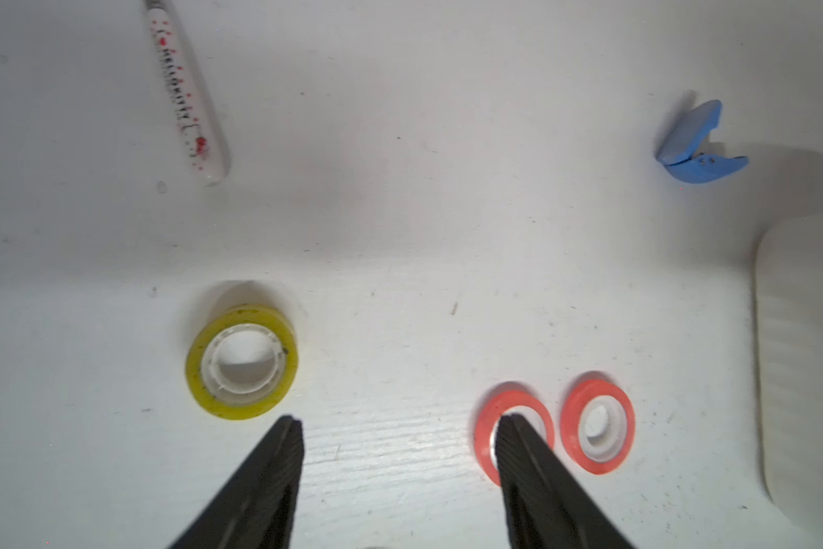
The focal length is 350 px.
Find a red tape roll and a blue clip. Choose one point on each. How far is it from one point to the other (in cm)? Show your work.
Red tape roll: pixel (513, 398), depth ≈ 21.4 cm
Blue clip: pixel (700, 168), depth ≈ 24.7 cm
Difference in the image plane ≈ 19.8 cm
Depth difference = 24.7 - 21.4 = 3.3 cm
Total distance = √(difference in the image plane² + depth difference²) = √(19.8² + 3.3²) = 20.1 cm
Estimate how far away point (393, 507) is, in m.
0.196
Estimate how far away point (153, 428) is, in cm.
16.7
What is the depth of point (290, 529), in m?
0.086
